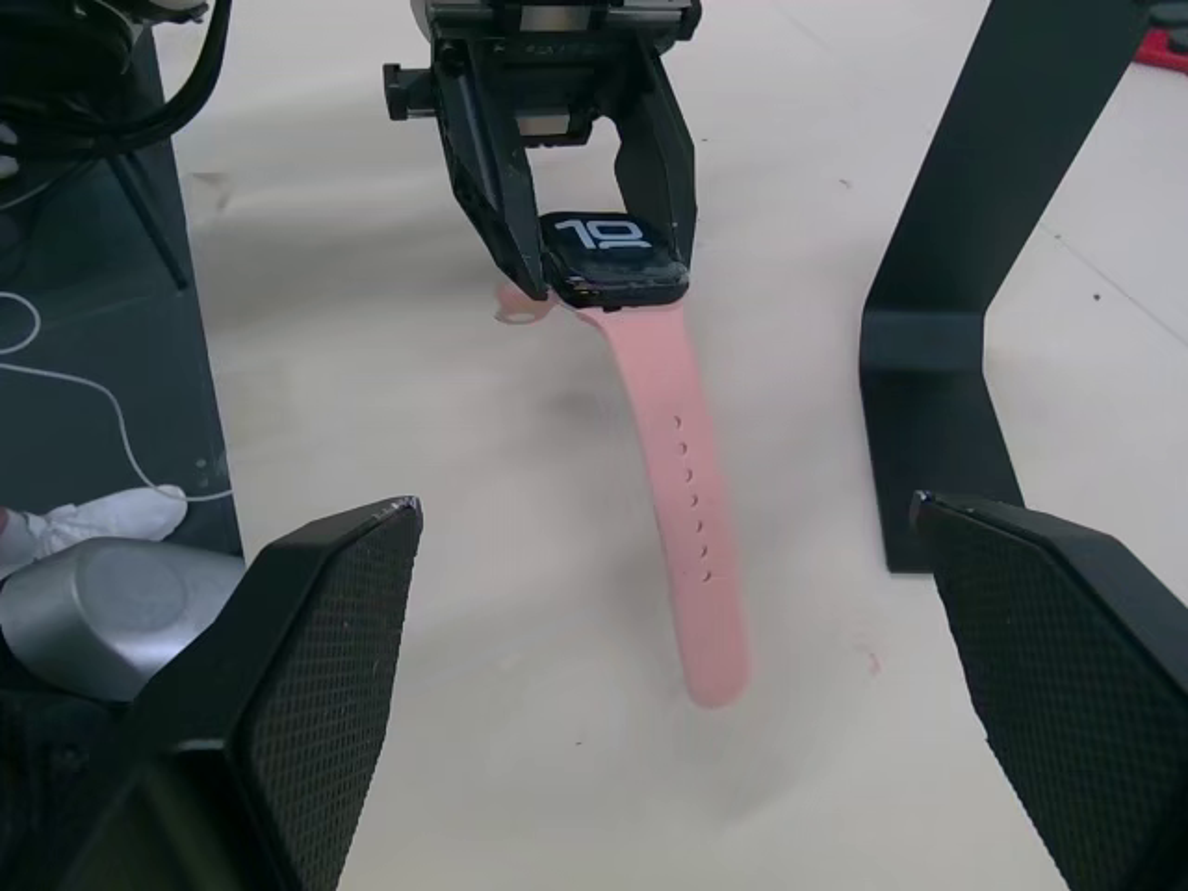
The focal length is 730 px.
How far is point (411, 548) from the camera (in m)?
0.10
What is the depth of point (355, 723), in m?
0.07
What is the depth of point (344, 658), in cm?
7.3
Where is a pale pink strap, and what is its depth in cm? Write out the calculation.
Position in the image: (650, 342)
Opposite edges: (630, 310), (742, 691)
Size in the image = √((742 − 630)² + (691 − 310)²) = 397 px
Actual size ≈ 9.4 cm
Depth = focal length × actual size / size in the image = 730 × 9.4 / 397 = 17.3 cm
